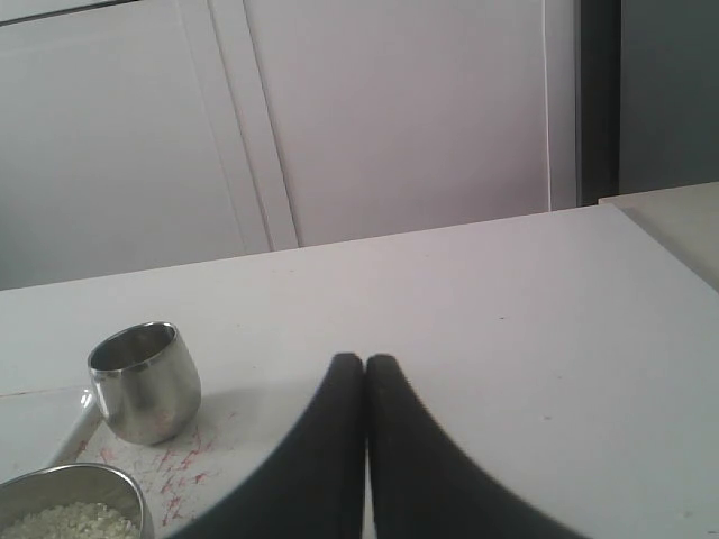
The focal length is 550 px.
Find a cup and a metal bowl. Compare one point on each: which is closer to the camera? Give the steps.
Cup: pixel (143, 373), depth ≈ 41.8 cm
Metal bowl: pixel (88, 483), depth ≈ 33.0 cm
Compare the depths: 33.0 < 41.8
Answer: metal bowl
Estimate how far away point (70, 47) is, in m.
1.048
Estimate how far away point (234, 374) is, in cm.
52.4
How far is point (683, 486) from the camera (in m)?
0.341
